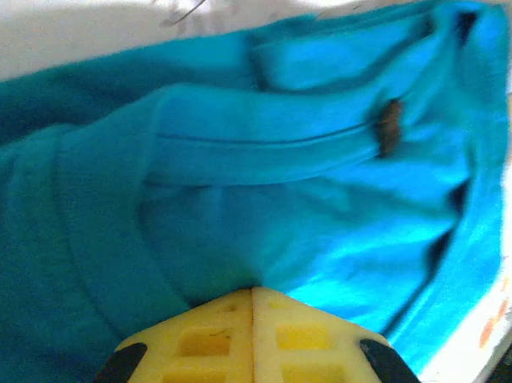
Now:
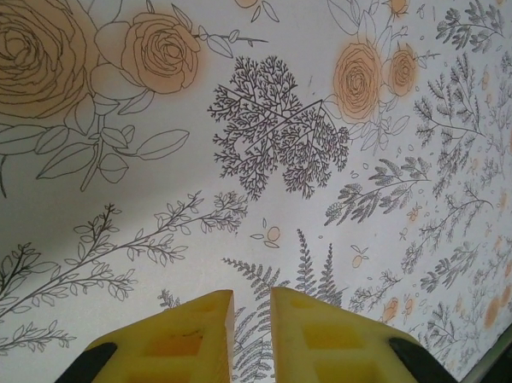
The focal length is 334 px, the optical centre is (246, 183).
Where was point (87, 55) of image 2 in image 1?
out of view
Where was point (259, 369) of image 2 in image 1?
out of view
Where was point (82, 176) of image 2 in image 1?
out of view
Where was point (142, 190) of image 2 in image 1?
out of view
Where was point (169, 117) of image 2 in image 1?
out of view
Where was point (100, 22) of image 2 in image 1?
out of view
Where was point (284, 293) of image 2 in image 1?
on the gripper
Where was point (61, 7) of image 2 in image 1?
out of view
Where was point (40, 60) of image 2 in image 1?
out of view
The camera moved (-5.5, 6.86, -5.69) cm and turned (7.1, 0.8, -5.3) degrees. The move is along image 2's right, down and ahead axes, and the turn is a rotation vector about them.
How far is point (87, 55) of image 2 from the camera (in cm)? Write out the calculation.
Same point in image 1: out of view, so can't triangulate
Estimated depth ≈ 9.9 cm
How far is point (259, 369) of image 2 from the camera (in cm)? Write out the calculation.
Same point in image 1: out of view, so can't triangulate
Estimated depth ≈ 16.6 cm
